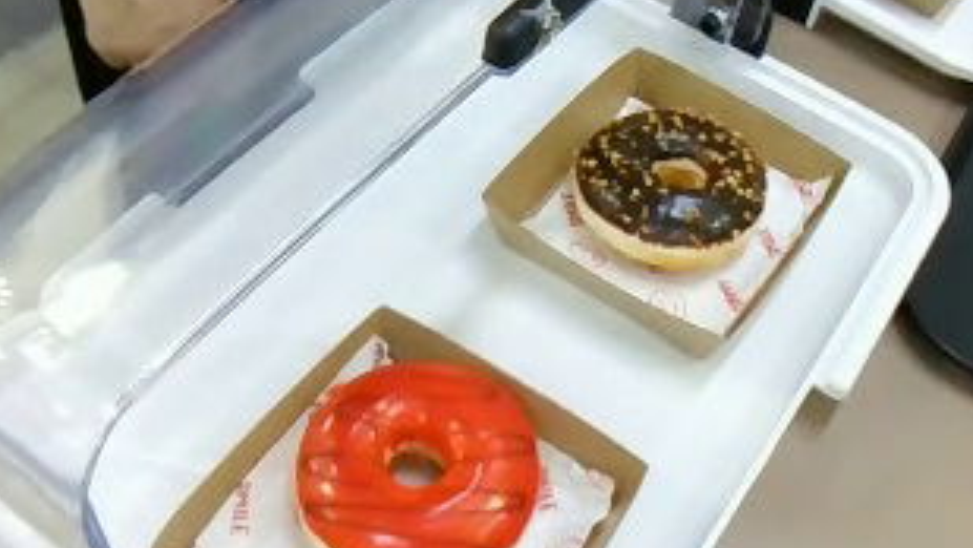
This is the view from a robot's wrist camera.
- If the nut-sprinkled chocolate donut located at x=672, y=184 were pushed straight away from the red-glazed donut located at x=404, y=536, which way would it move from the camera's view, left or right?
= right
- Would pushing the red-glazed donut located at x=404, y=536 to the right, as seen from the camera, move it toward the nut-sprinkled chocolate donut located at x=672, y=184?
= yes
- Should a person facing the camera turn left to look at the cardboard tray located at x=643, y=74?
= yes
